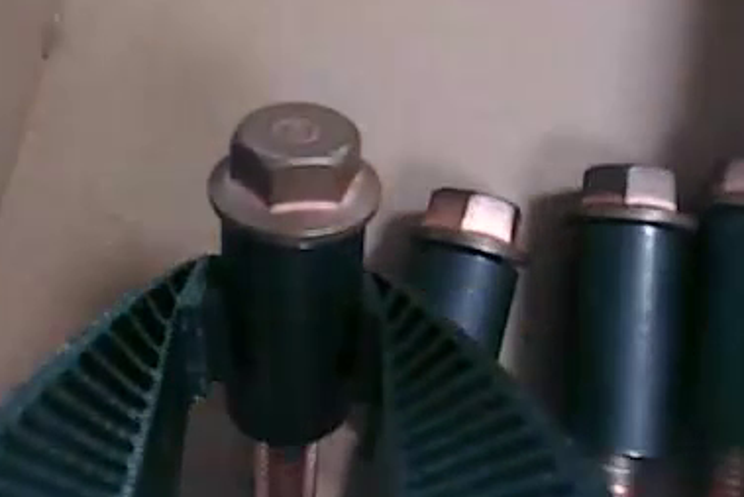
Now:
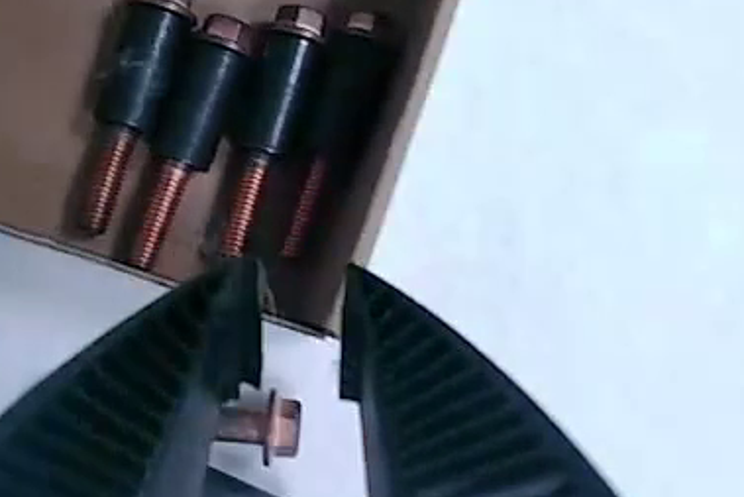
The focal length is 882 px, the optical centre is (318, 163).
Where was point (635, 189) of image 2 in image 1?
out of view
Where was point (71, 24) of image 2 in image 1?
hidden
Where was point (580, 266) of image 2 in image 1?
out of view
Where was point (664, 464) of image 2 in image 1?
out of view
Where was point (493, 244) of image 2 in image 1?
out of view
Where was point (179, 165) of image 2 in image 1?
hidden
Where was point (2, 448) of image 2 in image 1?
on the gripper
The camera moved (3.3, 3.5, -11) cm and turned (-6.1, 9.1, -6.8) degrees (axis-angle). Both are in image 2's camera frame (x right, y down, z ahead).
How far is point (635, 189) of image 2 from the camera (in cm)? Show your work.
Match in image 1: out of view, so can't triangulate
Depth by eye ≈ 27.3 cm
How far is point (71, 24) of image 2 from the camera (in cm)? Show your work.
Match in image 1: hidden, so can't triangulate
Depth by eye ≈ 26.6 cm
